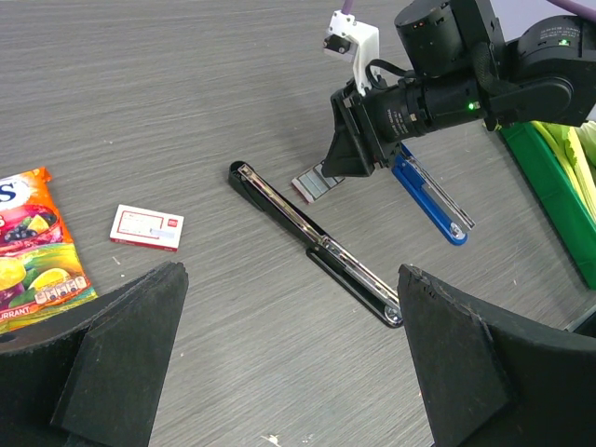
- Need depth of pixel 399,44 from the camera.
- The camera sees pixel 399,44 at a depth of 68.8 centimetres.
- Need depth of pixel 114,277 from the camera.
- The camera sees pixel 114,277 at a depth of 37.3 centimetres.
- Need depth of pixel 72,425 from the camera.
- The camera sees pixel 72,425 at a depth of 7.4 centimetres.
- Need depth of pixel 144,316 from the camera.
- The camera sees pixel 144,316 at a depth of 10.8 centimetres.
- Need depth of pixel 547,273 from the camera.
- The camera sees pixel 547,273 at a depth of 58.7 centimetres.
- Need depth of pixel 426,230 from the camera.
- The camera sees pixel 426,230 at a depth of 53.6 centimetres.
